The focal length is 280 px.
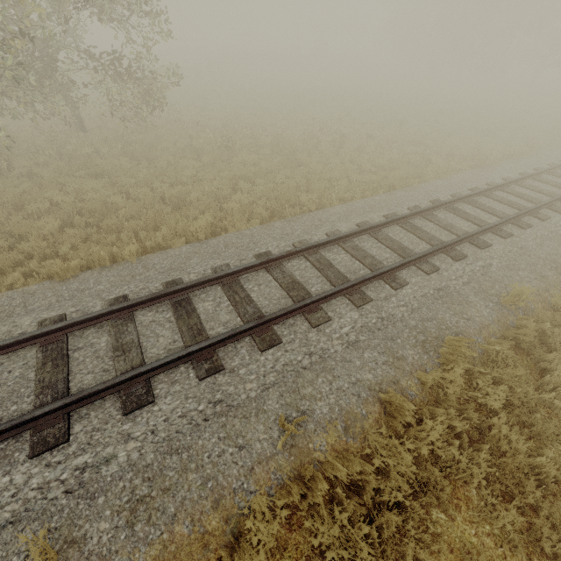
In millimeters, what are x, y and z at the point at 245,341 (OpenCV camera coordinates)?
(-611, 1076, 4953)

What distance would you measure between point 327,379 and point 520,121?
27.0 m

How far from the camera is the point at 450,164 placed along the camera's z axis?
1327cm

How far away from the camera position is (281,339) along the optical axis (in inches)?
195

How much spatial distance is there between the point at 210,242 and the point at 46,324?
3847mm

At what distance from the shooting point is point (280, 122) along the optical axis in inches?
671

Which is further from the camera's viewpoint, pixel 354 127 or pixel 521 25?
pixel 521 25

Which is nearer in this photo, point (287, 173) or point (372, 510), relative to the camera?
point (372, 510)

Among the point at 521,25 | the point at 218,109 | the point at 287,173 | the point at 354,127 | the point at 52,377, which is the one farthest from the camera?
the point at 521,25

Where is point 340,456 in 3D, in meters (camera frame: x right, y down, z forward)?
(0.86, 2.52, 4.03)

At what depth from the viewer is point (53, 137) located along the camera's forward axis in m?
13.2

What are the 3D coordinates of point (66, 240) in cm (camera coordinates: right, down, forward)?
(-578, -107, 756)

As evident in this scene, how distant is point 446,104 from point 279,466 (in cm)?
3003

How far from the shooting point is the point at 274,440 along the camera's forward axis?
155 inches

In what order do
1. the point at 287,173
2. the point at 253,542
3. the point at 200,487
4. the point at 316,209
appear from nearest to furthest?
the point at 253,542 < the point at 200,487 < the point at 316,209 < the point at 287,173

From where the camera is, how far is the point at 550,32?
91.2 feet

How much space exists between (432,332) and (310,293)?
8.11 ft

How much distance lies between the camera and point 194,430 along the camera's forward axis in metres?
3.98

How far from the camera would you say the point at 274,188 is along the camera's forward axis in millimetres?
10062

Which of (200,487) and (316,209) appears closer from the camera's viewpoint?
(200,487)

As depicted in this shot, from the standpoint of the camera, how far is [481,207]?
9062mm

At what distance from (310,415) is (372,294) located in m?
2.90
